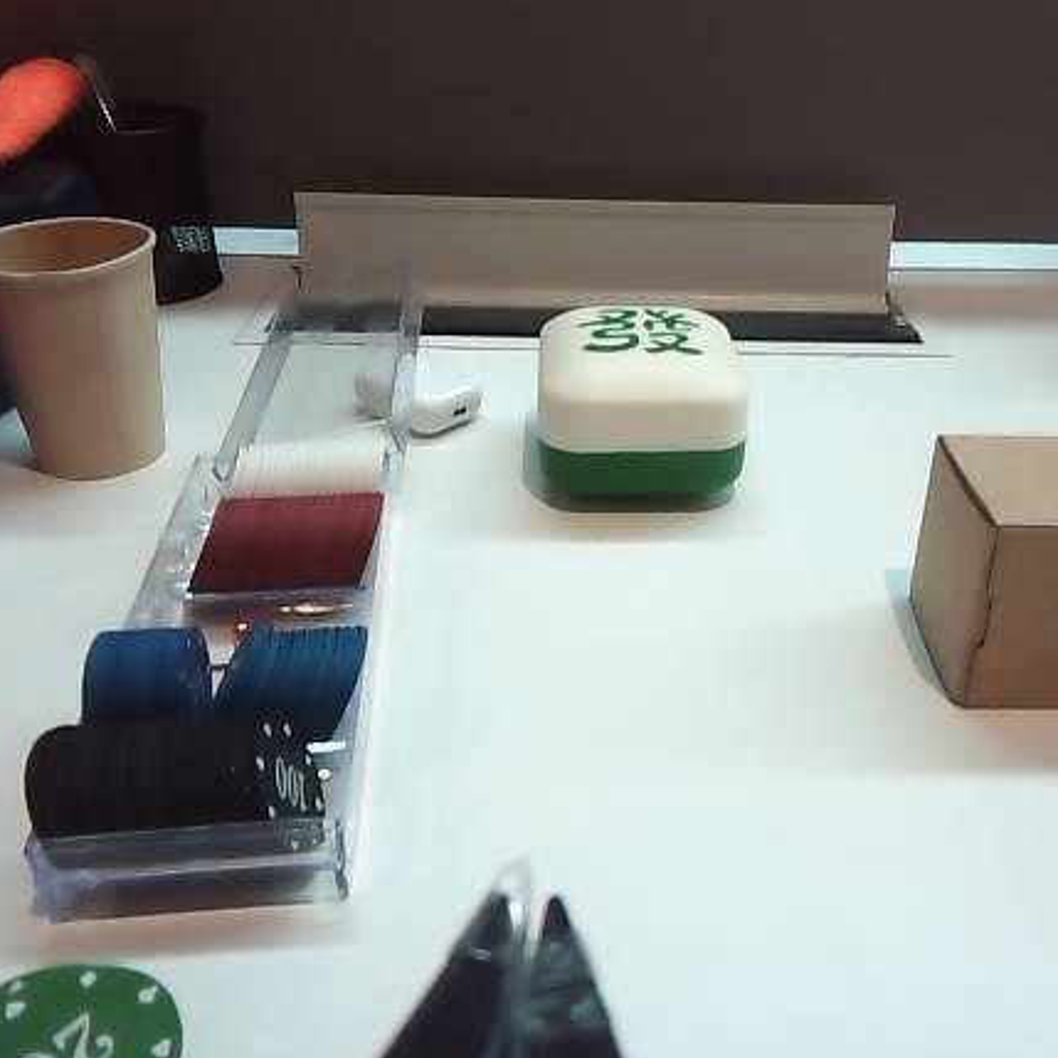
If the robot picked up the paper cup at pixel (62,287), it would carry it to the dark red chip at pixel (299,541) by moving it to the right in the frame.
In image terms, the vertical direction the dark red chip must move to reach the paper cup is up.
